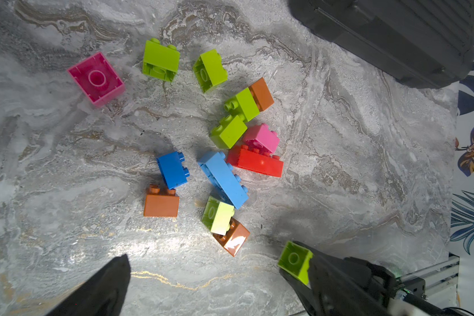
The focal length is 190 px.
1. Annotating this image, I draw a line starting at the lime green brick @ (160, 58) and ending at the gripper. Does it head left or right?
Right.
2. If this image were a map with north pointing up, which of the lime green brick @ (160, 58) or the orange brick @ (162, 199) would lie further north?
The lime green brick.
